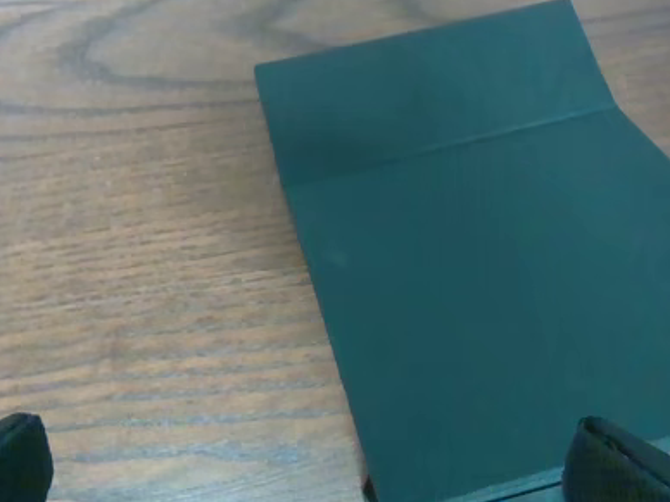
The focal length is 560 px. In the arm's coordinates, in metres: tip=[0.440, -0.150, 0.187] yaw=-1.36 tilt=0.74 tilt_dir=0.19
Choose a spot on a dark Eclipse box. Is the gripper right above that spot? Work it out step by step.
Dark Eclipse box: pixel (548, 292)
Going straight down, the gripper lands at: (289, 423)
Offset right in the picture ≈ 0.116 m
Offset up in the picture ≈ 0.058 m
Picture right, in the arm's axes = (cos(yaw), sin(yaw)) = (cos(-1.36), sin(-1.36)) = (0.209, -0.978)
Picture up, in the arm's axes = (-sin(yaw), cos(yaw)) = (0.978, 0.209)
Move = offset right × picture right + offset up × picture up = 0.116 × (0.209, -0.978) + 0.058 × (0.978, 0.209) = (0.081, -0.101) m
New position = tip + move = (0.440, -0.150) + (0.081, -0.101) = (0.521, -0.251) m
Length of the move = √(0.081² + (-0.101)²) = 0.129 m
Lined up (within 0.02 m)? 0.129 ≥ 0.02, so no
